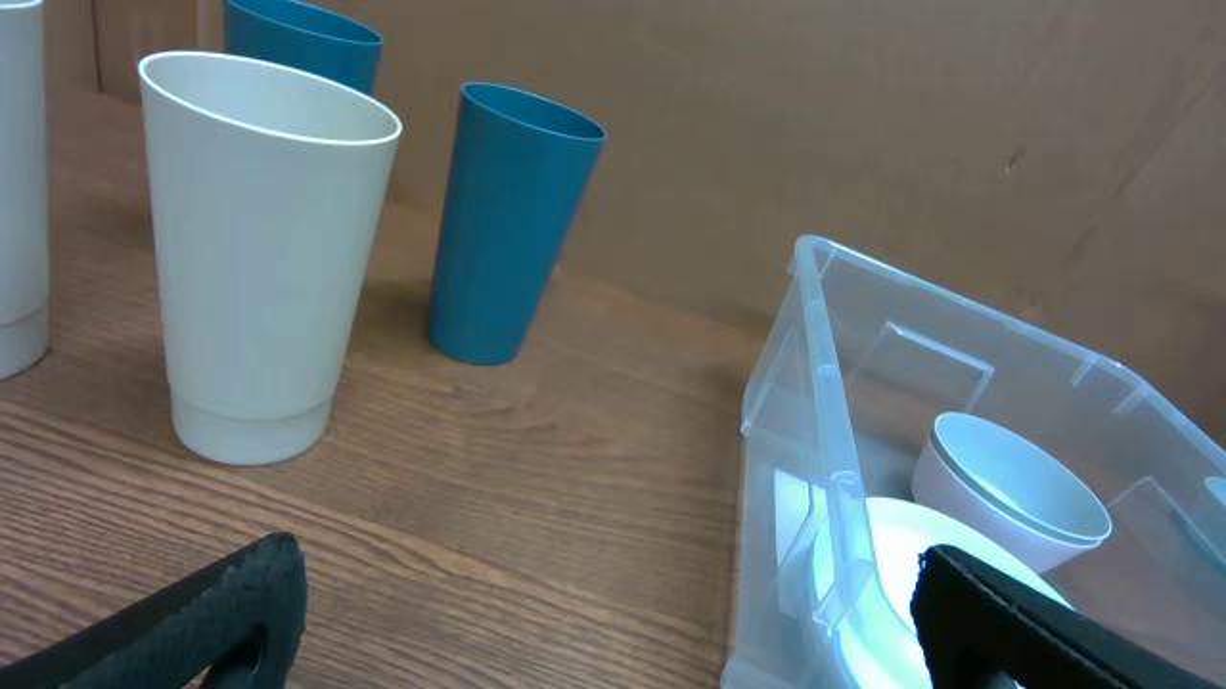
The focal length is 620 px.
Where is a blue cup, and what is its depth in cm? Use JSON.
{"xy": [525, 152], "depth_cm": 34.0}
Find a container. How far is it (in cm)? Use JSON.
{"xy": [887, 353], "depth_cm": 49.0}
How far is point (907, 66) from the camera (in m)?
0.505
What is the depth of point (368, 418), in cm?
34.4
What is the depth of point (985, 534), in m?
0.385
